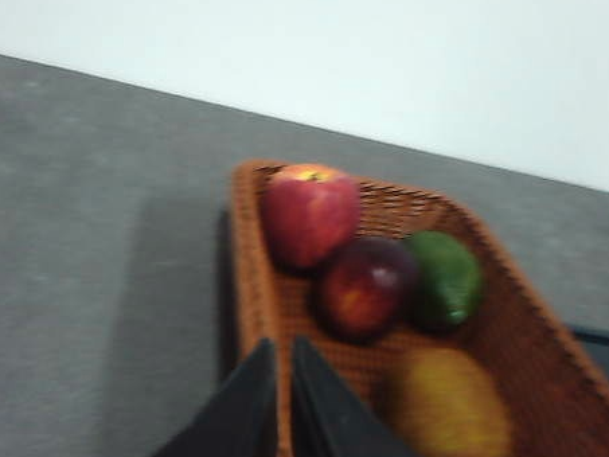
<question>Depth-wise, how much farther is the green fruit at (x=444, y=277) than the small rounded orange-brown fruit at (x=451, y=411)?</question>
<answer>10.2cm</answer>
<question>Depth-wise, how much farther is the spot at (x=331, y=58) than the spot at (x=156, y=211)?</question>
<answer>24.5cm</answer>
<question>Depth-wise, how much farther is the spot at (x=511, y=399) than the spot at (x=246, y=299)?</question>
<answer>5.7cm</answer>
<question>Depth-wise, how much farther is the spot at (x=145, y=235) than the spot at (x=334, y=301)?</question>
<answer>7.0cm</answer>
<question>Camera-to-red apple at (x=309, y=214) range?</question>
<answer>39.3cm</answer>
